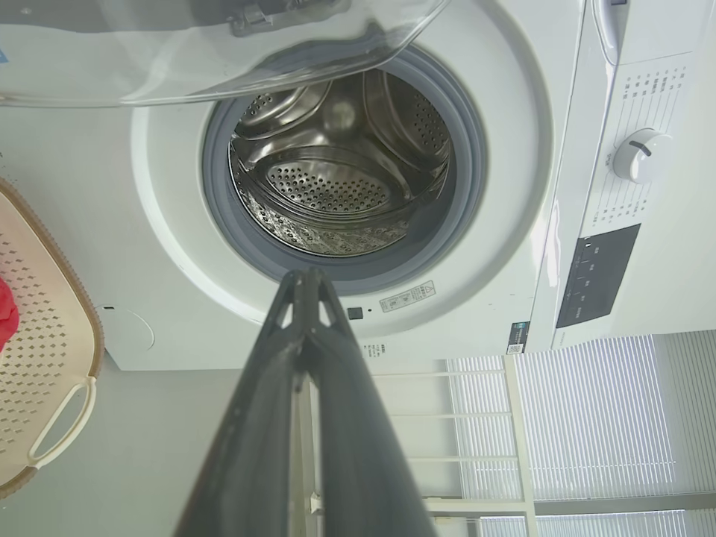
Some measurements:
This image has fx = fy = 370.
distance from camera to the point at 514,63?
38.3 cm
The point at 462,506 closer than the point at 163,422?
No
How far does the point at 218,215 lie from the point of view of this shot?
47.8 cm
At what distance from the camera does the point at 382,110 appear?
76.6 cm
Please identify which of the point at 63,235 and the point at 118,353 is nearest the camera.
The point at 63,235
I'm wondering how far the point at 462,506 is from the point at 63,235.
180.0 cm
